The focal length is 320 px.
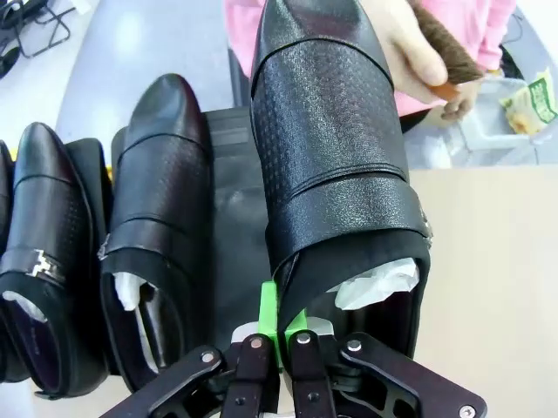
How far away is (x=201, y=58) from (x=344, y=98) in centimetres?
167.5

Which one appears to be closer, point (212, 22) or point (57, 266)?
point (57, 266)

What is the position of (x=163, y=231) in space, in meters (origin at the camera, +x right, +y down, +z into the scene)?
(-0.078, 0.011, 0.199)

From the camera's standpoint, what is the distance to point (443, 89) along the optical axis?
0.220 meters

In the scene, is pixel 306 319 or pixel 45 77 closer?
pixel 306 319

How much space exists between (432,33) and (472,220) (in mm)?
256

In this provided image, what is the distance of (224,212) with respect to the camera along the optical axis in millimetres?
281

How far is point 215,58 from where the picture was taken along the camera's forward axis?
1526 millimetres

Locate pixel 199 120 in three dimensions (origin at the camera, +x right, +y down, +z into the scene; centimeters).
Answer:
(-7.0, -7.9, 25.4)

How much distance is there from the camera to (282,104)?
0.132 m

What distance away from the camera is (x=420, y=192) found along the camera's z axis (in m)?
0.381

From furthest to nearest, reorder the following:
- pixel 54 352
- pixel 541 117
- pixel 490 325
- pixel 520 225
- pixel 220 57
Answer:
pixel 220 57 → pixel 541 117 → pixel 520 225 → pixel 490 325 → pixel 54 352

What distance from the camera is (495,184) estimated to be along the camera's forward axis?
0.382 meters

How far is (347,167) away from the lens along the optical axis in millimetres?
115

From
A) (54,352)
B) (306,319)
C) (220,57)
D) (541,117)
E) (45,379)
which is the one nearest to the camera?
(306,319)

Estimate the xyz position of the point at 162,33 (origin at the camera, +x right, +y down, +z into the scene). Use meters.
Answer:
(-0.721, -1.089, 1.598)

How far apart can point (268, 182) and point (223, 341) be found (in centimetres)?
20.4

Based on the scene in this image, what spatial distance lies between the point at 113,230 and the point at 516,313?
0.480 m

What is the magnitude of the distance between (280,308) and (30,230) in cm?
24.0

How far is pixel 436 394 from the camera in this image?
0.073 m

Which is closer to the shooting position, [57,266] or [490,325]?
[57,266]

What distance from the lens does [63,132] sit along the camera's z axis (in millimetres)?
1454
